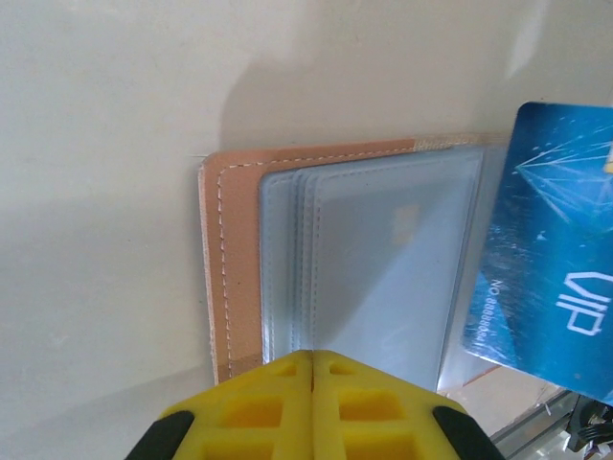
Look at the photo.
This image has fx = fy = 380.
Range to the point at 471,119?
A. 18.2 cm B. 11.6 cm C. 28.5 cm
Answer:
B
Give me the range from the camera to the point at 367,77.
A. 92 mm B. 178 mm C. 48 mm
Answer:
A
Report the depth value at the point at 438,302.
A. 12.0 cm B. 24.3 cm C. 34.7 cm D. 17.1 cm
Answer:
A
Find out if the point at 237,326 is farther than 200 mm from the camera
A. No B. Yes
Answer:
A
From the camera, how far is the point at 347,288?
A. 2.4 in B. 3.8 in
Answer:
B
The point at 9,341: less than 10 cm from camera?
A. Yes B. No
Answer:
A
